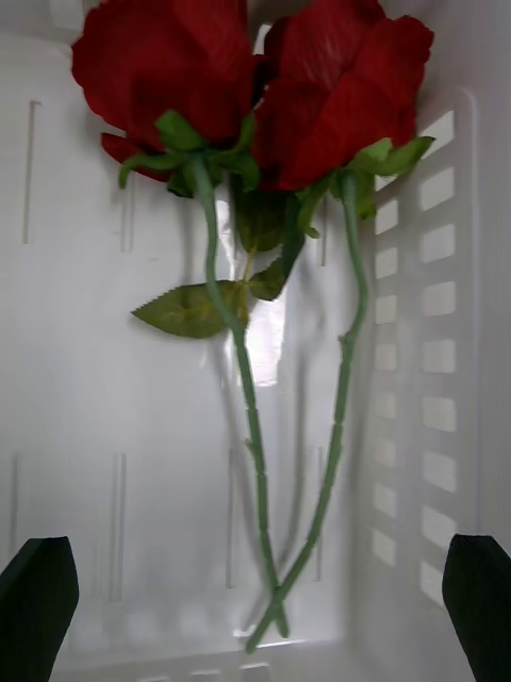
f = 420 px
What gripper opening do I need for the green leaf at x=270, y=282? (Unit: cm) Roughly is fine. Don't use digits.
two centimetres

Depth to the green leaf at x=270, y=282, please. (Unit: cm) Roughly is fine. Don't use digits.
twenty-one centimetres

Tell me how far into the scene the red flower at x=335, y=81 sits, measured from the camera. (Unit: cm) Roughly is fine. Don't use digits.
sixteen centimetres

